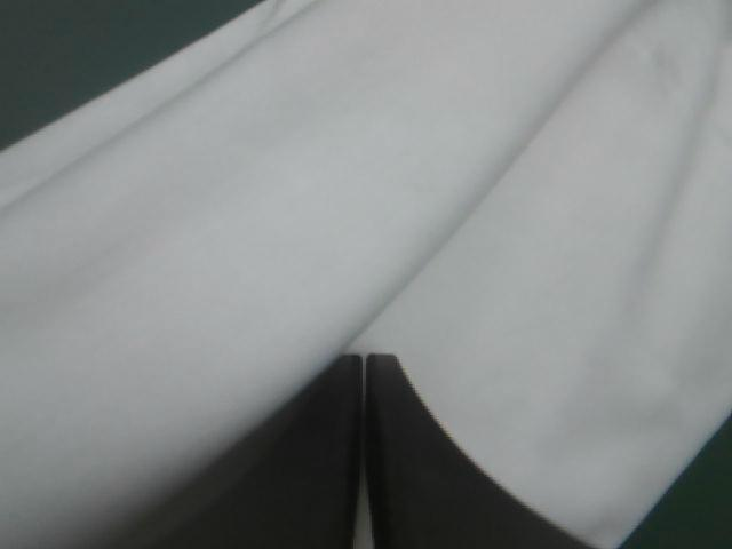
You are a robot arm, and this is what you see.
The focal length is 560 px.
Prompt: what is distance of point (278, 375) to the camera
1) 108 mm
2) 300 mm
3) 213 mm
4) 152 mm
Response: 1

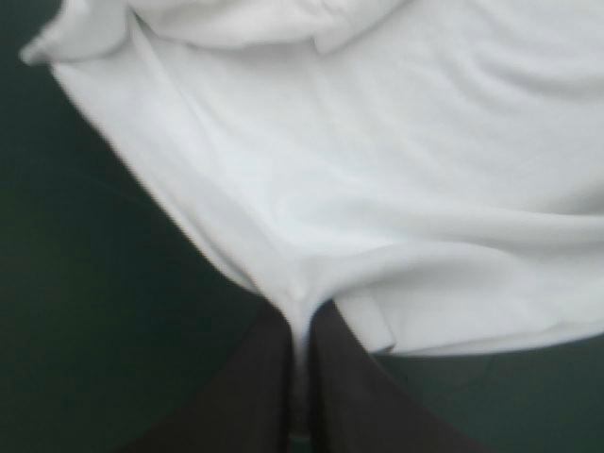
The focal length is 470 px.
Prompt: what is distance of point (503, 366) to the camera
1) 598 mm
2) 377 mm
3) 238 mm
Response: 3

